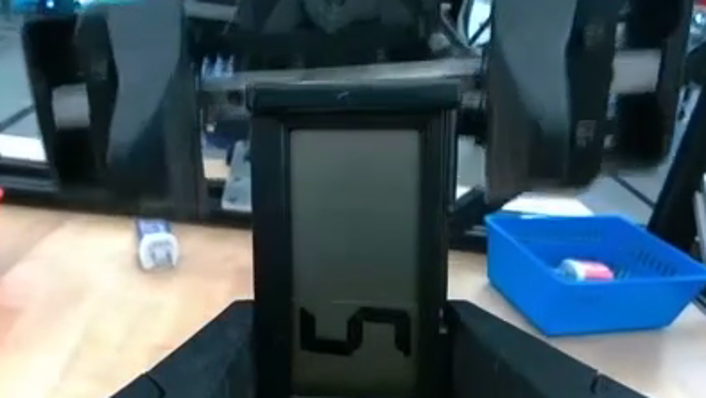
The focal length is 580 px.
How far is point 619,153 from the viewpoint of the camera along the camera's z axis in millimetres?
171

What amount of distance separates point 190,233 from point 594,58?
0.427 metres

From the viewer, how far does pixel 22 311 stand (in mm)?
379

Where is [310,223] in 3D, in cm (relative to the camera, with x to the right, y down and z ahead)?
(-0.7, 0.4, 9.1)

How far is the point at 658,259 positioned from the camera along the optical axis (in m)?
0.521

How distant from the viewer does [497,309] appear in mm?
486

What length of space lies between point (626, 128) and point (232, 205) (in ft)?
1.358

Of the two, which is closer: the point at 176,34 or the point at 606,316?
the point at 176,34

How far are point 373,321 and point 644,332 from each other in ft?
1.547

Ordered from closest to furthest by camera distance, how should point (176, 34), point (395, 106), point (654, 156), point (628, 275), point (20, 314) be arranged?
point (395, 106) → point (176, 34) → point (654, 156) → point (20, 314) → point (628, 275)

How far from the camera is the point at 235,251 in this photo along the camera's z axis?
1.648 ft

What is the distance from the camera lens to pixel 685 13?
0.164 m

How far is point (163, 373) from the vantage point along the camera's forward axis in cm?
7.2

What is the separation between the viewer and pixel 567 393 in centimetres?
7.1

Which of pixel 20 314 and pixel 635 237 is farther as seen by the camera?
pixel 635 237

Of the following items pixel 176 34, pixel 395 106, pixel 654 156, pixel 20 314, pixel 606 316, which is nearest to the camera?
pixel 395 106

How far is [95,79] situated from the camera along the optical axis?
0.157 m

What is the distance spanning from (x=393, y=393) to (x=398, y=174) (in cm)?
3.5

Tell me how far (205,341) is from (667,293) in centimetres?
47.0

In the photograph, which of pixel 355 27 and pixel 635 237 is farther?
pixel 635 237

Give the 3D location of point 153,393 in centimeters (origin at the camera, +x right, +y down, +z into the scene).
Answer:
(-2.4, 2.3, 6.6)

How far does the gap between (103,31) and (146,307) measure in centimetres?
30.2

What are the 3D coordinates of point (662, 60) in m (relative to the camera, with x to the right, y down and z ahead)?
(0.084, -0.038, 0.169)
